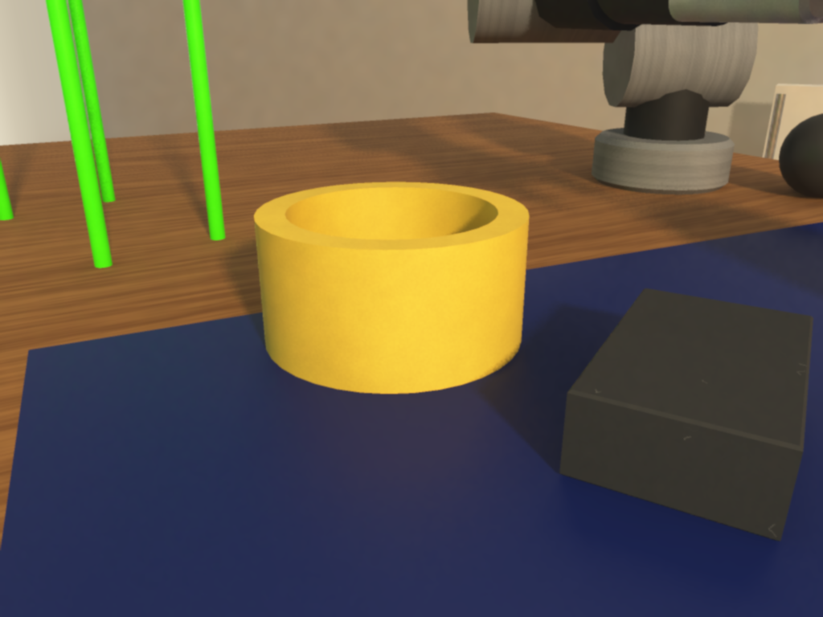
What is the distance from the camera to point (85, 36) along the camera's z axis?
1.409ft

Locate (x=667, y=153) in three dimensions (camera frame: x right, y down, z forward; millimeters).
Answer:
(176, -107, 472)

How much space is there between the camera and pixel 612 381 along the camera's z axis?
17.3cm

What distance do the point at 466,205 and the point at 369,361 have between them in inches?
3.43

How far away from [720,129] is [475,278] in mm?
2764

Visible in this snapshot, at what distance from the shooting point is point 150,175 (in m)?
0.552

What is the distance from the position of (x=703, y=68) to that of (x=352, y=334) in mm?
371

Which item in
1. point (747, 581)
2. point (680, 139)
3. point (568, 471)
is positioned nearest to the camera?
point (747, 581)

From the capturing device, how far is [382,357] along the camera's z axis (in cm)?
21.4

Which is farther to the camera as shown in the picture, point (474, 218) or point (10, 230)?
point (10, 230)

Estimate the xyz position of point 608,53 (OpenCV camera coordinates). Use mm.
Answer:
(148, -191, 513)

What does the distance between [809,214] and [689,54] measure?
0.429ft

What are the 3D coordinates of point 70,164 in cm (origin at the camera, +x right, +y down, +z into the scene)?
(-29.8, -12.6, 59.9)

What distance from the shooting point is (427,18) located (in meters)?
3.094

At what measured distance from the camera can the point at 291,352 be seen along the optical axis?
0.228m

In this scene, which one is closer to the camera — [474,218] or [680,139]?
[474,218]

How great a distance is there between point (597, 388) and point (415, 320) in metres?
0.063

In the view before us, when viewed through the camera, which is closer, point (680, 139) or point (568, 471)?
point (568, 471)

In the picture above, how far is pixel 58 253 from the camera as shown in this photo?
0.359m

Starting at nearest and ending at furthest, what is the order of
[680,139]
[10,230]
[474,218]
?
[474,218]
[10,230]
[680,139]

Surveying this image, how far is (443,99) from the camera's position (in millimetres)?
3184

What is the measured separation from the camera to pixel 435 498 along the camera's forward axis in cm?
17.0

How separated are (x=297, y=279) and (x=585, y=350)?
0.352ft
